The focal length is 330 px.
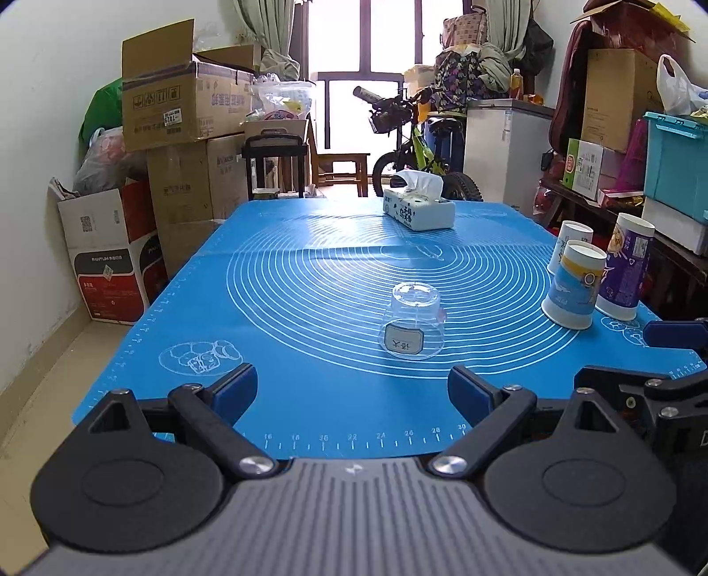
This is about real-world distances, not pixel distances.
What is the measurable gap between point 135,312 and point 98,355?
22.1cm

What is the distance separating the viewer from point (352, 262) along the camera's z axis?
46.1cm

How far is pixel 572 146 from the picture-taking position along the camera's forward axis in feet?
3.374

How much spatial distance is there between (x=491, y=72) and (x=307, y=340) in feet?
6.770

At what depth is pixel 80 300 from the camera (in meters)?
0.998

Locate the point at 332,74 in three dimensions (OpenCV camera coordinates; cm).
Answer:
(-21.1, -205.2, 267.0)

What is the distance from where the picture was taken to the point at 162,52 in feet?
2.009

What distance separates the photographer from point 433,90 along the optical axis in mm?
1510

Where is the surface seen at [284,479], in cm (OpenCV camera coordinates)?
(-1.3, 3.6, 5.4)

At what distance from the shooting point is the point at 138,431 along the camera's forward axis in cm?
6.5

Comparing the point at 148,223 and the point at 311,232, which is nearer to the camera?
the point at 311,232

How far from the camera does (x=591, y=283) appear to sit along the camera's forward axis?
29.0 centimetres

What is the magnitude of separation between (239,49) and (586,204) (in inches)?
56.28

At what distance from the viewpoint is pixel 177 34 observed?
0.591m

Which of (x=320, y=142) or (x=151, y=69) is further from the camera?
(x=320, y=142)

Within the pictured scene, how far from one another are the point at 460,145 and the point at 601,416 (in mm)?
2278
